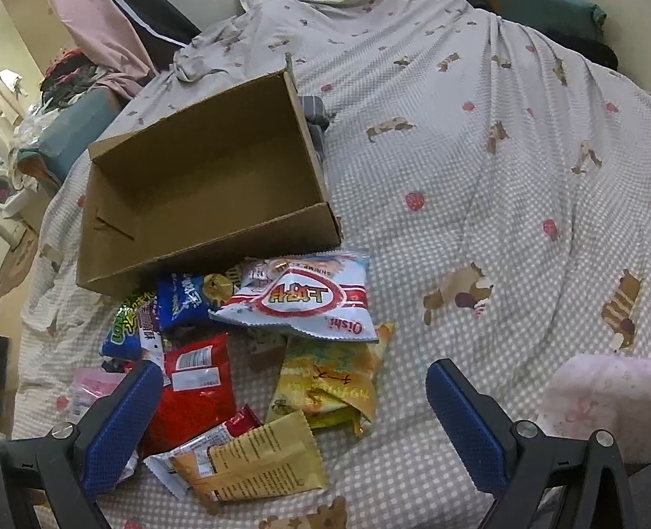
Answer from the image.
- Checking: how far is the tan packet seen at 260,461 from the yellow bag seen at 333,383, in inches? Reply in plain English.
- Close to 2.9 in.
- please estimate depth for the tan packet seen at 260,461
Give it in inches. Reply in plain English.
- Somewhere near 7.2 in.
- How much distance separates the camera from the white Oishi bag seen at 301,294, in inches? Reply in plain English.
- It's 8.6 in away.
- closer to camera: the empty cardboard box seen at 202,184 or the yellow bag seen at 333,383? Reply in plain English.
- The yellow bag sits closer.
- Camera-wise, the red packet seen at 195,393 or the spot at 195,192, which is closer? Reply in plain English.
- The red packet seen at 195,393 is nearer the lens.
